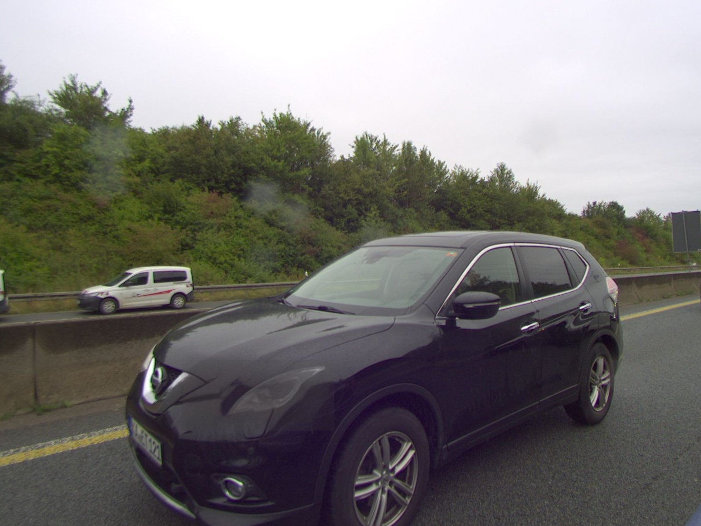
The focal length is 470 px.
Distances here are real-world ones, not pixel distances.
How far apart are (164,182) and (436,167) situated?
35.1 meters

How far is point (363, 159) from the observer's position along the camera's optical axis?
153 feet

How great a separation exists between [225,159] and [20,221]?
12893 mm

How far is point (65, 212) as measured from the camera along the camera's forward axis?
27999 mm

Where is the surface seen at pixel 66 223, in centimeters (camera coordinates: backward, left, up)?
(-2699, 1618, 221)

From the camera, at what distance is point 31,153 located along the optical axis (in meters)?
29.4

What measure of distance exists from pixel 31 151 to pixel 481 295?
1328 inches

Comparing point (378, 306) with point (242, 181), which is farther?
point (242, 181)

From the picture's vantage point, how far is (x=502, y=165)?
5807cm

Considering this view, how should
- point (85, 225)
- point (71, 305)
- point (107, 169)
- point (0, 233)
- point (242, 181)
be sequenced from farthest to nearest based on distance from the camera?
point (242, 181) > point (107, 169) > point (85, 225) > point (0, 233) > point (71, 305)

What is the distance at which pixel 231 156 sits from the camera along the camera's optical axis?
35140mm

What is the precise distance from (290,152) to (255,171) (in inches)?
206

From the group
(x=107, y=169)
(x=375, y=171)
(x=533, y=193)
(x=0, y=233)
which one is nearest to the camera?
(x=0, y=233)

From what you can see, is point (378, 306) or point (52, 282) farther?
point (52, 282)

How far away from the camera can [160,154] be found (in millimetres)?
33440

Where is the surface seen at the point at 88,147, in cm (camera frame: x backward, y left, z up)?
(-3066, 1699, 727)

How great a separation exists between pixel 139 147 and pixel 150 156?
0.86 meters

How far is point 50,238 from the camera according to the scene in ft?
85.4

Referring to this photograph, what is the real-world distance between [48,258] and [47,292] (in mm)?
4440

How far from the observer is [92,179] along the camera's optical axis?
3005cm

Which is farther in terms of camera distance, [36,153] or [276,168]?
[276,168]

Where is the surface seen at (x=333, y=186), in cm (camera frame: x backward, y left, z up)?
(-4011, 147, 630)

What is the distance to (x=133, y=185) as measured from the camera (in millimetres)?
30522
